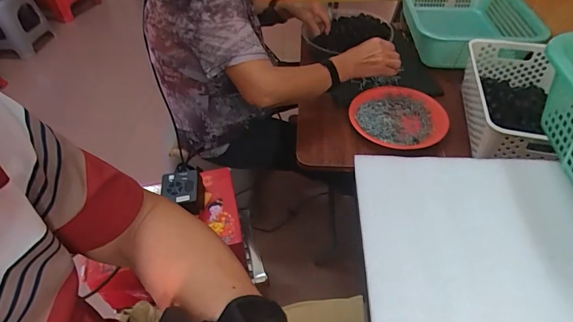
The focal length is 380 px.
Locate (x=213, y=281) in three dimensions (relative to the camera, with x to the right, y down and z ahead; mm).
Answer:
(-57, 93, 296)

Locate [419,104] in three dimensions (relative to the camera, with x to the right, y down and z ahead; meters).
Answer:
(0.283, -0.120, 0.812)

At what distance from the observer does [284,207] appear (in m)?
1.265

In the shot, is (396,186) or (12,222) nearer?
(12,222)

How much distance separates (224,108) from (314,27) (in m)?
0.316

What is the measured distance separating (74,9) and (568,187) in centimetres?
241.9

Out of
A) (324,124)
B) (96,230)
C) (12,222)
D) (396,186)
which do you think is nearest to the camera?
(12,222)

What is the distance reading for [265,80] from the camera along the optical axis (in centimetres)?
66.6

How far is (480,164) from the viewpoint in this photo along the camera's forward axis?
1.338 ft

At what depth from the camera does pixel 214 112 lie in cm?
89.0

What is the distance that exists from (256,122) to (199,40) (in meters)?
0.281

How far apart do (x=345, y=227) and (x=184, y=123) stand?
0.604 meters

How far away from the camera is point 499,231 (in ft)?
1.179

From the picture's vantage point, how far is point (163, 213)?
0.358 m

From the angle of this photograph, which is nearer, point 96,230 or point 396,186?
point 96,230

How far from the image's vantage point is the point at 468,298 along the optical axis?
31.7 centimetres

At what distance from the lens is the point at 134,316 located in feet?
1.494

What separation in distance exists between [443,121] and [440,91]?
16.9 centimetres

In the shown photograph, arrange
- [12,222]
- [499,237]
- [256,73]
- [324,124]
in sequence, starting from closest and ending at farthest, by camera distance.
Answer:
[12,222] → [499,237] → [256,73] → [324,124]

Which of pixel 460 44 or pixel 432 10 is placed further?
pixel 432 10

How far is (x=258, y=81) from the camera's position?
26.30 inches

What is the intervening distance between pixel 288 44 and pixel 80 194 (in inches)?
33.48

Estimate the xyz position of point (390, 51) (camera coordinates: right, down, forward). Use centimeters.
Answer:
(21.7, -22.9, 79.9)
